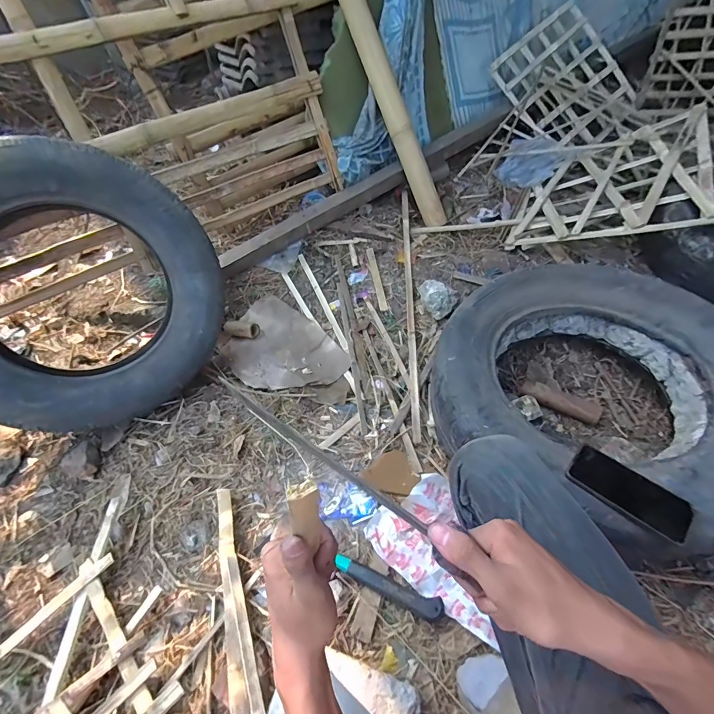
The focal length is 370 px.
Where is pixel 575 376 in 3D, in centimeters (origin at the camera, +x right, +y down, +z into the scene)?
(54.4, 4.8, 95.4)

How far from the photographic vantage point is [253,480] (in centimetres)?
81.1

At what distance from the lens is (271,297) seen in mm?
1159

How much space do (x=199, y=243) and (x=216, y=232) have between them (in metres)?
0.46

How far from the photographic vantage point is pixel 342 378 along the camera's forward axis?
1.01m

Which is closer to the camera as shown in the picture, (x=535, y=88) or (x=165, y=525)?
(x=165, y=525)

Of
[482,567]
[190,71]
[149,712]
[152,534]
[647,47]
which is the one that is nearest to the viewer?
[482,567]

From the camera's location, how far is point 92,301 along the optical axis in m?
1.18

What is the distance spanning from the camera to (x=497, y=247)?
120.7cm

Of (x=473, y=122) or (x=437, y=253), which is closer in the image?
(x=437, y=253)

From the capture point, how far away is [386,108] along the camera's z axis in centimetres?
120.0

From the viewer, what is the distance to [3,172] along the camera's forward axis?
0.65 meters

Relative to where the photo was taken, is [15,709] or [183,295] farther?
[183,295]

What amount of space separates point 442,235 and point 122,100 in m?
1.78

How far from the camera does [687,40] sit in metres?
1.47

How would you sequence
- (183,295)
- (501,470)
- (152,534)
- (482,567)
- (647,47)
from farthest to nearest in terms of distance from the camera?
1. (647,47)
2. (183,295)
3. (152,534)
4. (501,470)
5. (482,567)

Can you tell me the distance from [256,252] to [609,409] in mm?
1080

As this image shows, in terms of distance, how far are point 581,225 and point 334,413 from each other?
0.86 meters

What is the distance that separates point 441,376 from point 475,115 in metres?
1.29

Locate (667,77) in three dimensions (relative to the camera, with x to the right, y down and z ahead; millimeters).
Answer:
(1239, -1118, 1518)

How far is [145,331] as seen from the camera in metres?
1.14

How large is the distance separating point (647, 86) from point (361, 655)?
7.233ft

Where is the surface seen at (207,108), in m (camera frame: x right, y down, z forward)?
(-0.399, -0.661, 0.968)
